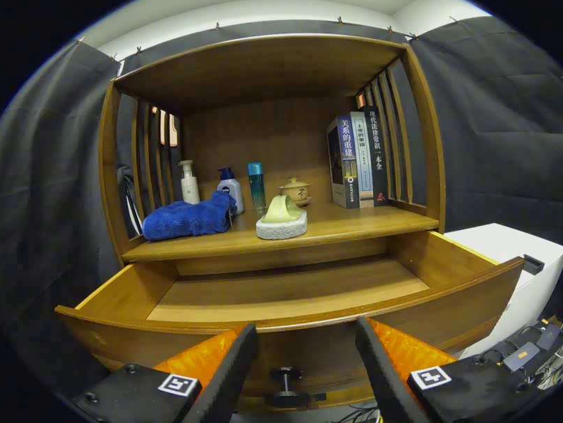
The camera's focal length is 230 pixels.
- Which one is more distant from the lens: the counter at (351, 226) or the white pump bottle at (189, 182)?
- The white pump bottle, by depth.
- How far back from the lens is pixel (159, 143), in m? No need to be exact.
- Close to 0.48 m.
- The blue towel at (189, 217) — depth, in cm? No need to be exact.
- It's about 38 cm away.
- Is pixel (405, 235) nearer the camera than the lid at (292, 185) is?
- Yes.
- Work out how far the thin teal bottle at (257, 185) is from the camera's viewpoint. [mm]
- The depth is 579 mm.
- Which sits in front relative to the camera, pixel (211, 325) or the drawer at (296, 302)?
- Pixel (211, 325), I think.
